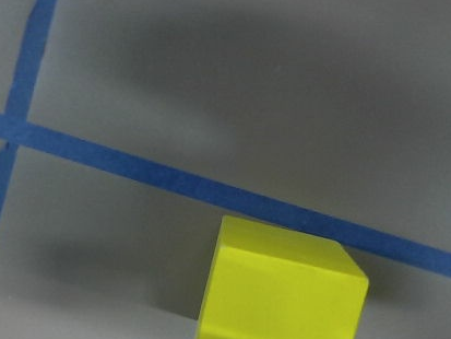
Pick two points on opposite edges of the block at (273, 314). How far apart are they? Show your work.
Physical size ≈ 4.7 cm
Edges: (203, 297), (355, 335)
Apparent size = √((355 - 203)² + (335 - 297)²) = 157 px
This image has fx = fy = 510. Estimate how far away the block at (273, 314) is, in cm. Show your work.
Depth = focal length × physical size / apparent size = 510 × 4.7 / 157 = 15.3 cm
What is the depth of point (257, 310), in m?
0.15
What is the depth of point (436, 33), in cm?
19.3
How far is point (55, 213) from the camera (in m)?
0.21
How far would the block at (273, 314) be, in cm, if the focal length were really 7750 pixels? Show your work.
Depth = focal length × physical size / apparent size = 7750 × 4.7 / 157 = 232.0 cm
